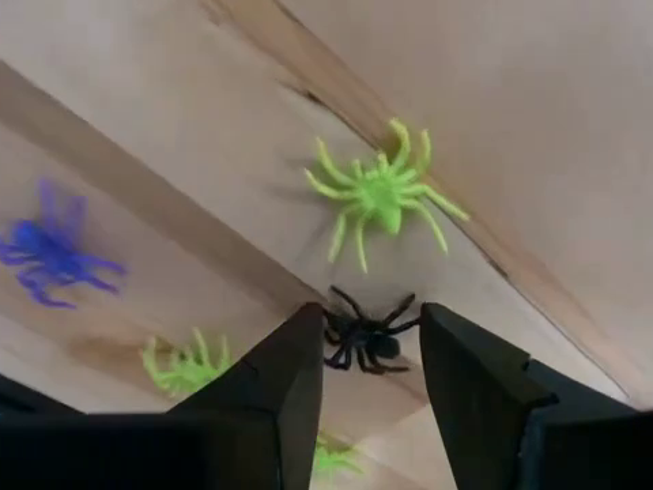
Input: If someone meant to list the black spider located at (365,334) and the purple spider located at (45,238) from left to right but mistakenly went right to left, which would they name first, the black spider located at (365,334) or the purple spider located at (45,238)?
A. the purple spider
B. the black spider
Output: B
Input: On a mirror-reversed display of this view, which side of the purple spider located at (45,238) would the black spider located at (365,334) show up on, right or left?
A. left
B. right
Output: A
